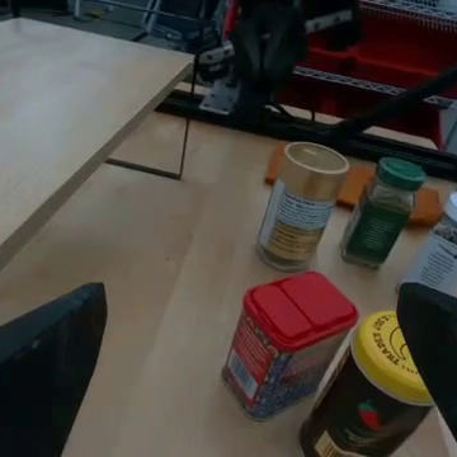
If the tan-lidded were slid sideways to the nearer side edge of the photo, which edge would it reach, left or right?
right
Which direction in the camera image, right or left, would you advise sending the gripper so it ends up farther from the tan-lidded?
left
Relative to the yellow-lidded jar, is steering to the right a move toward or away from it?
toward
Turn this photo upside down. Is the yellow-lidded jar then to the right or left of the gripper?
left
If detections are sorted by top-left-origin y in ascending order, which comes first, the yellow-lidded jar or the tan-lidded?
the tan-lidded
